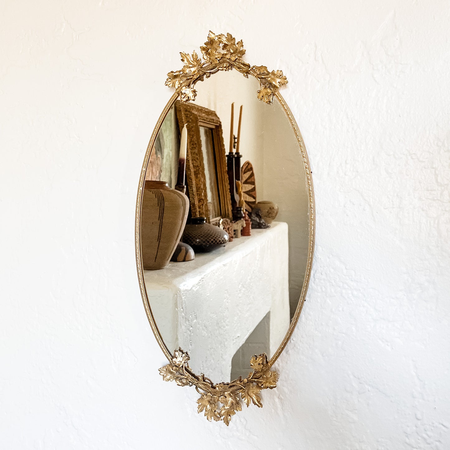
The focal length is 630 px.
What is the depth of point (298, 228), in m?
1.003
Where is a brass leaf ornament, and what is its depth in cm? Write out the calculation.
Position in the image: (221, 60)
Endpoints: (169, 72), (281, 71)
Size in the image = sqrt((281 - 169)^2 + (72 - 71)^2) = 112 px
Actual size ≈ 18.5 cm
Distance = focal length * actual size / size in the image = 630 * 18.5 / 112 = 104.1 cm
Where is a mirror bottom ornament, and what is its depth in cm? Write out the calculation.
Position in the image: (222, 393)
Endpoints: (163, 378), (274, 387)
Size in the image = sqrt((274 - 163)^2 + (387 - 378)^2) = 111 px
Actual size ≈ 18.7 cm
Distance = focal length * actual size / size in the image = 630 * 18.7 / 111 = 106.1 cm
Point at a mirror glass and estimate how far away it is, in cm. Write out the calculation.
Position in the image: (226, 257)
Endpoints: (219, 381), (228, 72)
Size in the image = sqrt((228 - 219)^2 + (381 - 72)^2) = 309 px
Actual size ≈ 50.5 cm
Distance = focal length * actual size / size in the image = 630 * 50.5 / 309 = 103.0 cm
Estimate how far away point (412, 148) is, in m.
0.962
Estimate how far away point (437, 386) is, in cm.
97.0
